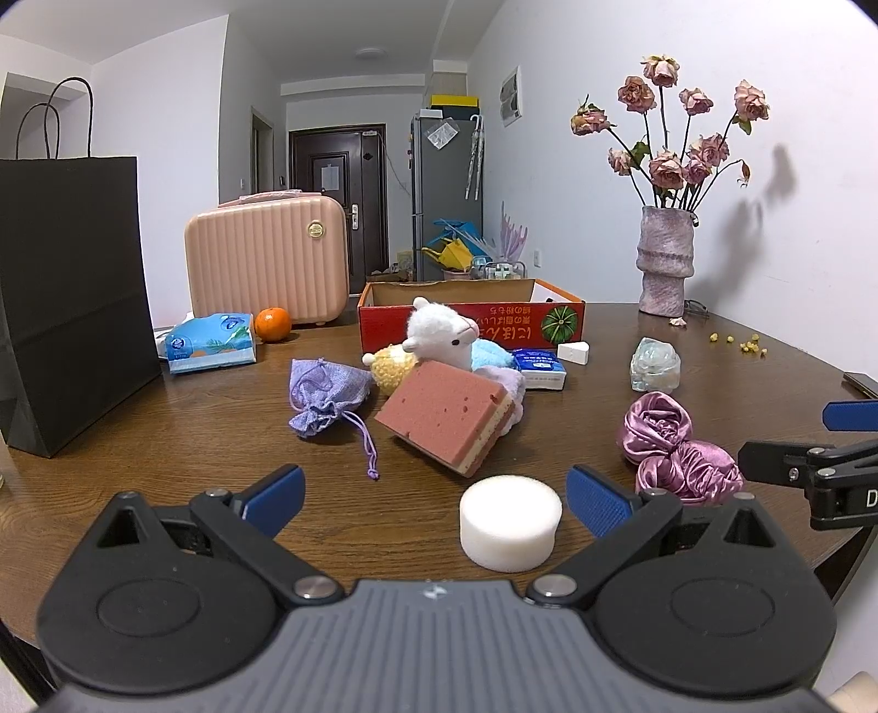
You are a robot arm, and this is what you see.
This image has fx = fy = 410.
Measured side to side, is the white alpaca plush located at (440, 335) larger than 77 millimeters? Answer yes or no.
no
Can you estimate how wide the pink sponge block actually is in mm?
about 70 millimeters
